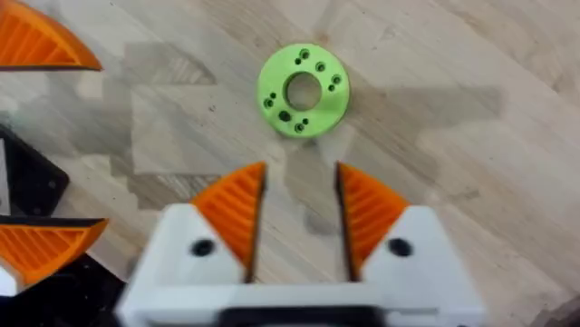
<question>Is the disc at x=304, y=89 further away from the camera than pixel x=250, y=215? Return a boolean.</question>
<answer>true</answer>
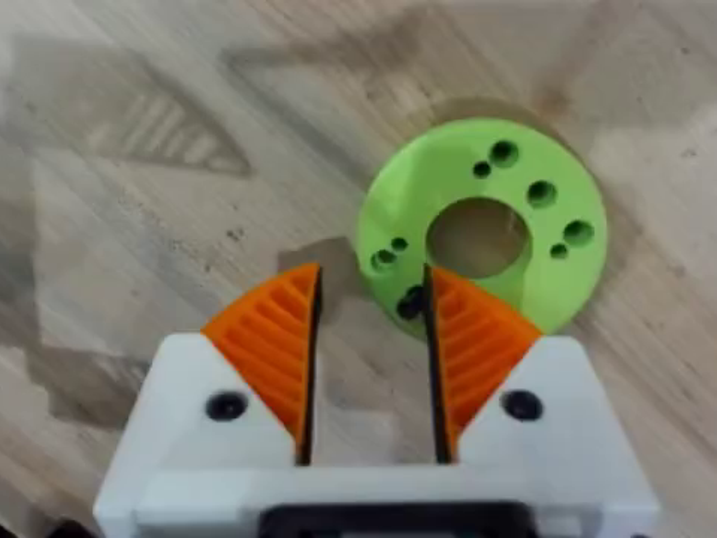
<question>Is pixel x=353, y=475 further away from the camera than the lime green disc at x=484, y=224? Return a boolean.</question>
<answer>false</answer>
